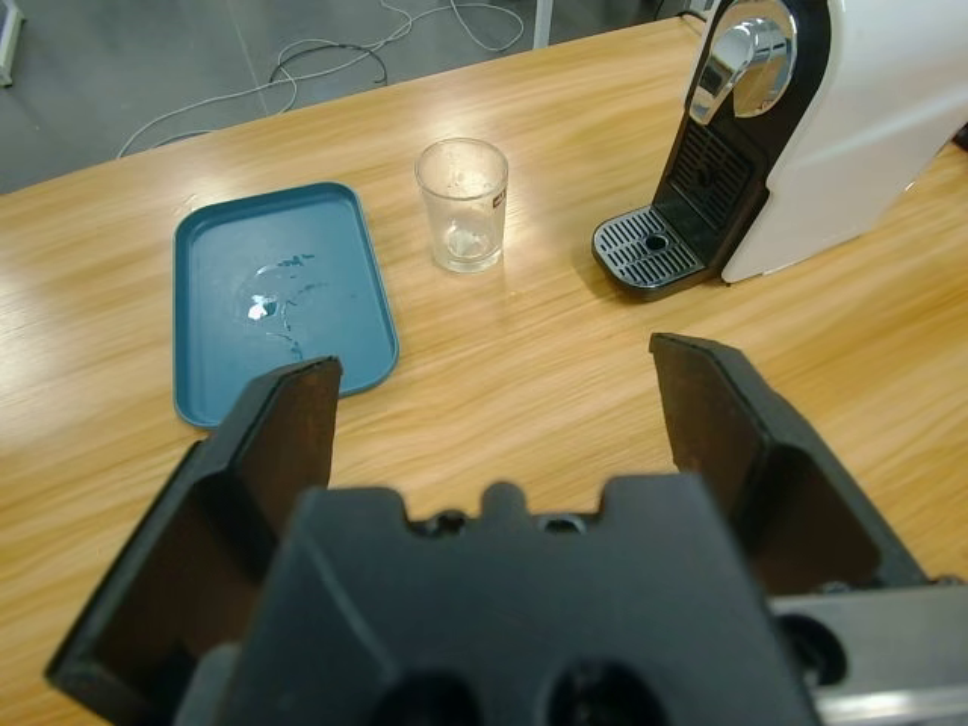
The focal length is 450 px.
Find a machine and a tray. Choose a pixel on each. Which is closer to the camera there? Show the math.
Machine: at (787, 136), depth ≈ 27.1 cm
Tray: at (280, 295), depth ≈ 39.2 cm
Compare the depths: 27.1 < 39.2
Closer: machine
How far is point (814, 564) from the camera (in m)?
0.070
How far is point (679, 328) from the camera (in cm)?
37.9
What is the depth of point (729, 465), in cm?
8.7
